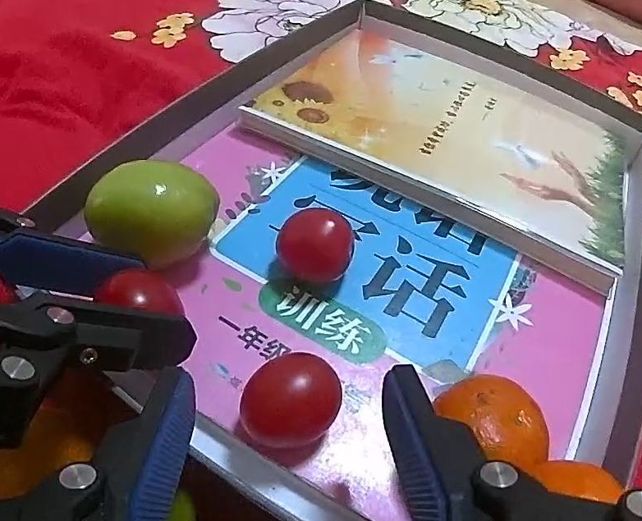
Along the camera's viewing axis, the surface at (x=640, y=159) is 26.1 centimeters out.
From the viewpoint of this photo, the surface at (x=381, y=212) is 22.2 centimeters away.
The surface at (x=373, y=202) appears at a camera distance of 22.6 centimeters.
The surface at (x=620, y=161) sits 26.3 centimeters from the camera.
From the viewpoint of this photo, the surface at (x=438, y=153) is 24.1 centimeters away.
In the depth comparison of the surface at (x=15, y=251) and the surface at (x=483, y=121), the closer one is the surface at (x=15, y=251).
Measured point to point, the surface at (x=381, y=212) and the surface at (x=438, y=153) are 4.9 centimeters apart.
